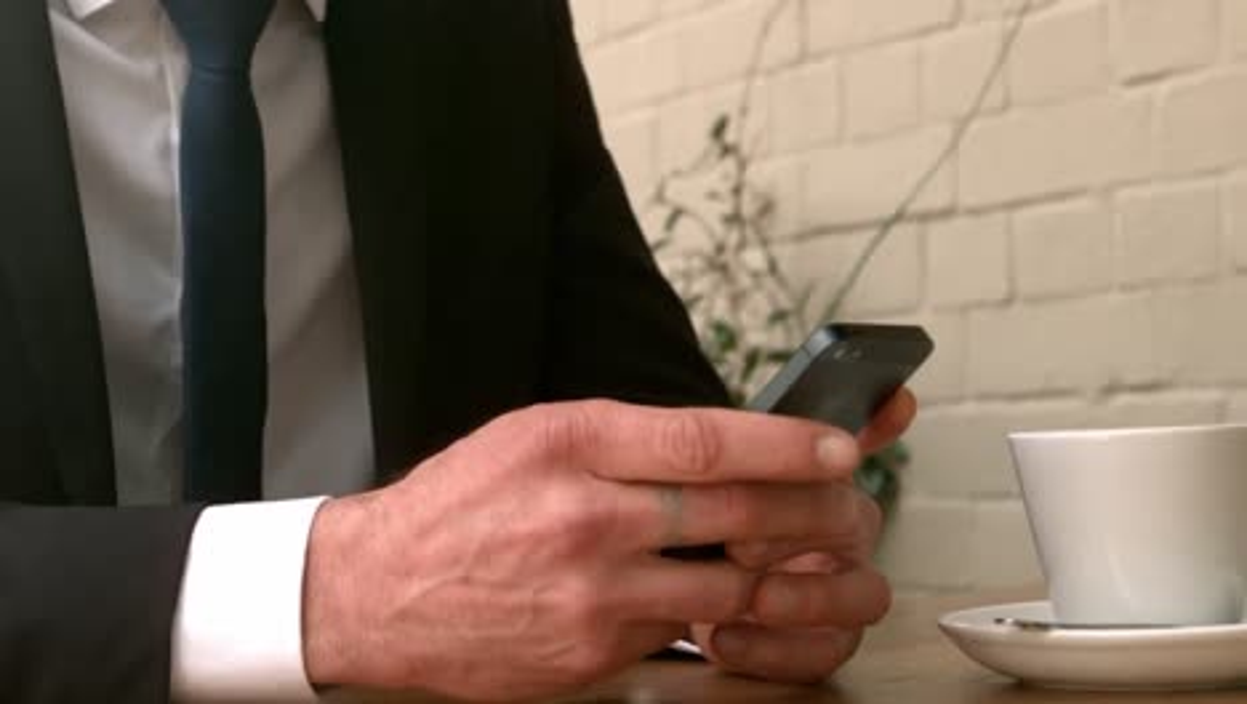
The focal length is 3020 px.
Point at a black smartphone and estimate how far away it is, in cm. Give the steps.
Pixel: (835, 385)
Endpoints: (662, 553), (915, 326)
Size in pixels = √((915 − 662)² + (553 − 326)²) = 340 px
Real size ≈ 10.3 cm
Distance = focal length × real size / size in pixels = 3020 × 10.3 / 340 = 91.5 cm
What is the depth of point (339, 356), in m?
1.290
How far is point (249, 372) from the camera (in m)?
1.141
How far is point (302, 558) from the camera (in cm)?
90.8
